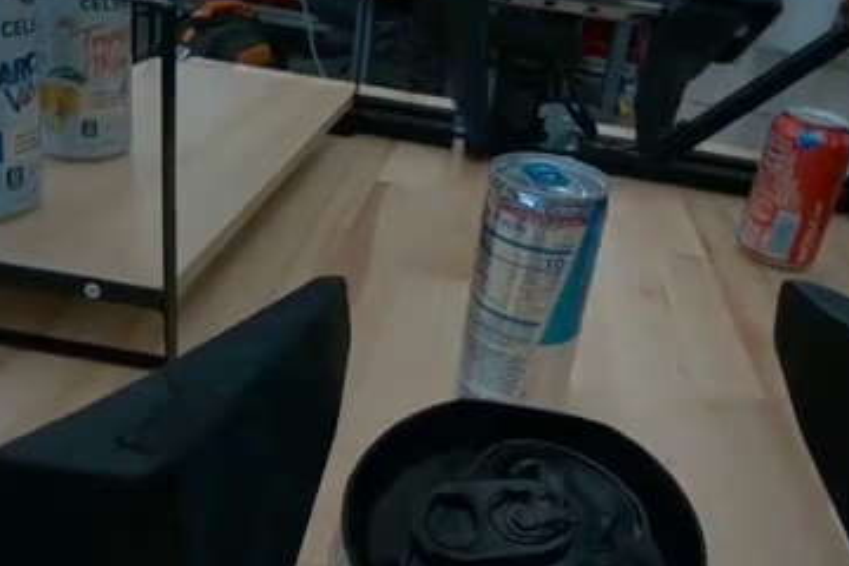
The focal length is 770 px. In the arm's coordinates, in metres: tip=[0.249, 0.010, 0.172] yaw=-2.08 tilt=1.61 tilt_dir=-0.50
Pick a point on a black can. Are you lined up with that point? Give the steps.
Black can: pixel (520, 517)
Where the gripper would land, going straight down: (543, 495)
Offset right in the image ≈ -0.004 m
Offset up in the image ≈ -0.006 m
Image right, in the arm's axes = (cos(yaw), sin(yaw)) = (cos(-2.08), sin(-2.08)) = (-0.487, -0.873)
Image up, in the arm's axes = (-sin(yaw), cos(yaw)) = (0.873, -0.487)
Move = offset right · image right + offset up · image up = -0.004 · (-0.487, -0.873) + (-0.006) · (0.873, -0.487) = (-0.003, 0.006) m
New position = tip + move = (0.249, 0.010) + (-0.003, 0.006) = (0.246, 0.016) m
Length of the move = √((-0.003)² + 0.006²) = 0.007 m
Lined up (within 0.02 m)? 0.007 < 0.02, so yes
